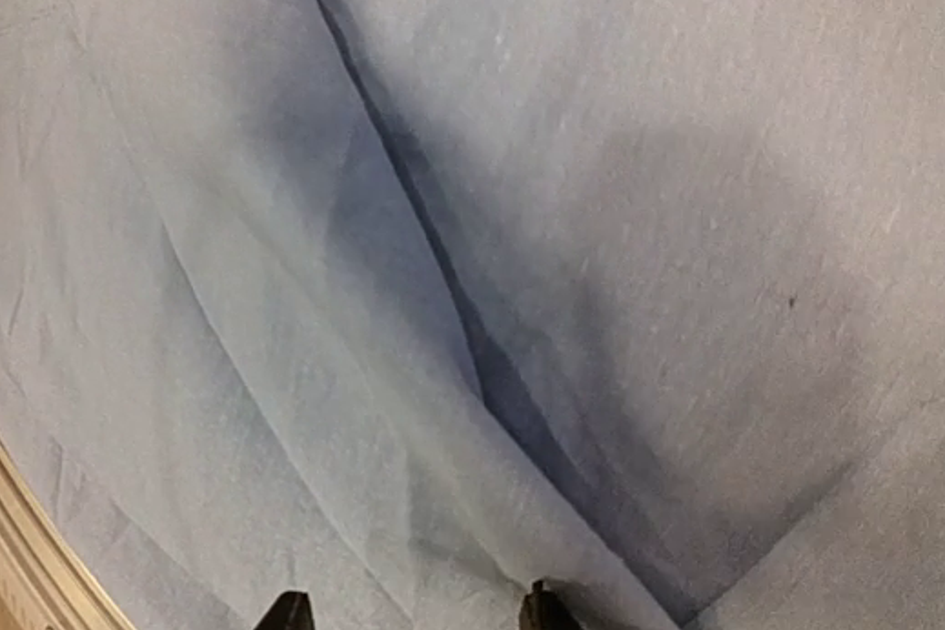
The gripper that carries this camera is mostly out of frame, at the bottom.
the shirt at (361, 281) from fingertips, gripper axes:
Left by 0.4 inches, up by 1.7 inches, forward by 1.7 inches.
